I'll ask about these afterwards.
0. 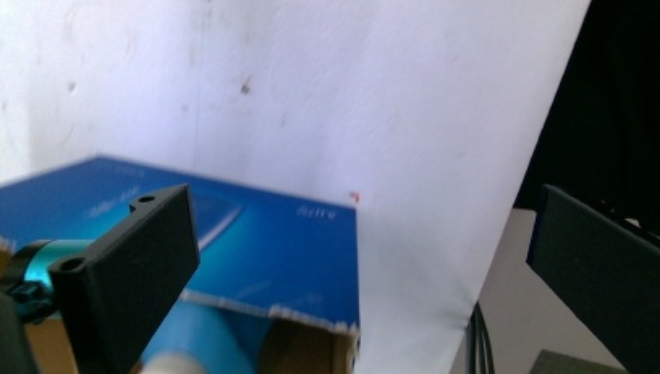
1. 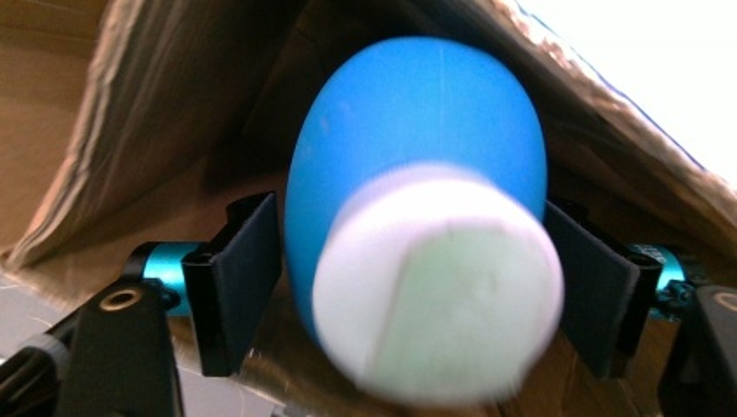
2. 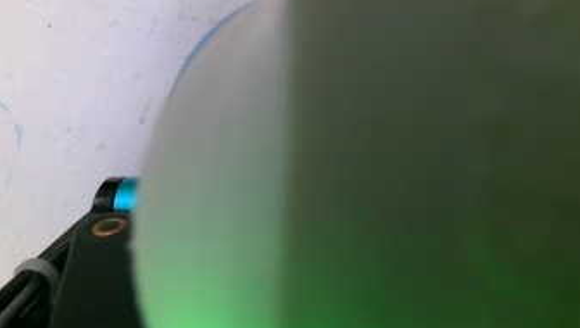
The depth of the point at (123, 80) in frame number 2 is 21.5 cm.
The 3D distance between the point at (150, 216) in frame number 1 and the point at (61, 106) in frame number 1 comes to 6.5 cm.
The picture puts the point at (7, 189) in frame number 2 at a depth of 20.6 cm.
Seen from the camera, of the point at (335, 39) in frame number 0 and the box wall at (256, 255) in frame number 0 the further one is the point at (335, 39) in frame number 0.
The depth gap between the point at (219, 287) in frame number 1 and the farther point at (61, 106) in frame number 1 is 6.9 cm.
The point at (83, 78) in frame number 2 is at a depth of 21.5 cm.
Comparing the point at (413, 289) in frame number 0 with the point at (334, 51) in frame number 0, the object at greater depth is the point at (413, 289) in frame number 0.
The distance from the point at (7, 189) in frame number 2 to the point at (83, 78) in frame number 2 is 7.5 cm.
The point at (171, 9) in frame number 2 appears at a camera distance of 22.1 cm.
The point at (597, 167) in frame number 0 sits 37.3 cm from the camera.
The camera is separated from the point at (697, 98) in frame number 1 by 22.5 cm.
